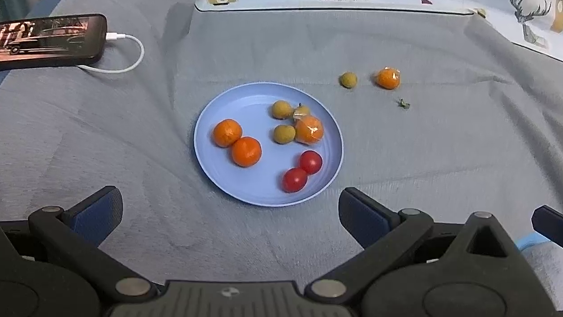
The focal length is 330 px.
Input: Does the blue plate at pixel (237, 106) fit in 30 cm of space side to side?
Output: Yes
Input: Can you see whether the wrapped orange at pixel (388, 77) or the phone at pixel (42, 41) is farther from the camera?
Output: wrapped orange
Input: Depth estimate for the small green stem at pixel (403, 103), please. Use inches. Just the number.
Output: 19.7
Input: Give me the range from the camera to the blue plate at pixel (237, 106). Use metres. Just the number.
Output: 0.481
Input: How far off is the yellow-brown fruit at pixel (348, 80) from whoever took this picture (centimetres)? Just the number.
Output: 52.4
